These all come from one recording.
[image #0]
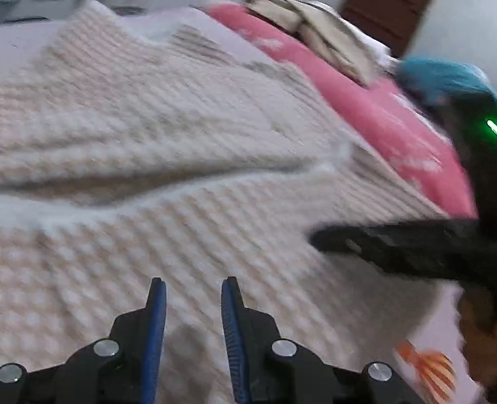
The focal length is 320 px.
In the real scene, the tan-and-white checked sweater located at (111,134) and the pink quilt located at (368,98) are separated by 47.4 cm, point to point.
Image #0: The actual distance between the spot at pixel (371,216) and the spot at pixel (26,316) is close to 28.5 cm.
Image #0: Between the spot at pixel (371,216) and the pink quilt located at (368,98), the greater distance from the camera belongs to the pink quilt located at (368,98).
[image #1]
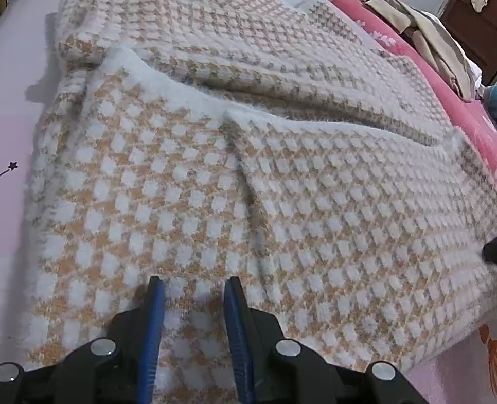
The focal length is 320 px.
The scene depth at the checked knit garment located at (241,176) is 16.2 cm.
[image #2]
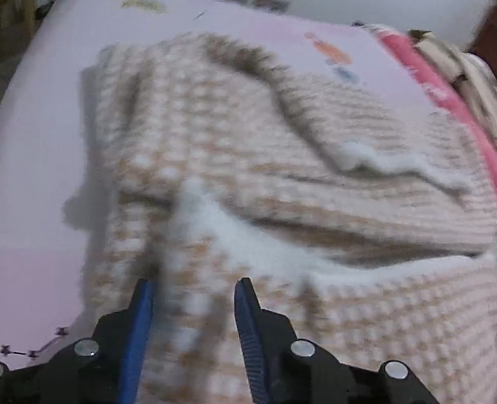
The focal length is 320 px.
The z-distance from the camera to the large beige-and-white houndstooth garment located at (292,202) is 16.7 cm.
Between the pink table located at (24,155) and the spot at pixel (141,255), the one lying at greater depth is the pink table located at (24,155).
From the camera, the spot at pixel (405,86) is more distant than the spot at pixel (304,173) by 25.2 cm.
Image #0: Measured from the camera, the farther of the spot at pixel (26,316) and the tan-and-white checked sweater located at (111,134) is the tan-and-white checked sweater located at (111,134).
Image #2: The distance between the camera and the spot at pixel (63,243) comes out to 13.9 cm.
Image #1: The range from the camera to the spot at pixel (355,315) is 13.5 cm.
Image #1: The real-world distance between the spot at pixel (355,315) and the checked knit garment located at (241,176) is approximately 8.9 cm.
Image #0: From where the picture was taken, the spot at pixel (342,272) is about 21.0 cm away.
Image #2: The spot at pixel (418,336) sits 15.4 cm from the camera.
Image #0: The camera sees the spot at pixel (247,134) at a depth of 27.1 cm.
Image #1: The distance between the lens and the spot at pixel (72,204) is 10.6 cm.
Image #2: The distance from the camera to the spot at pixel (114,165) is 13.5 cm.
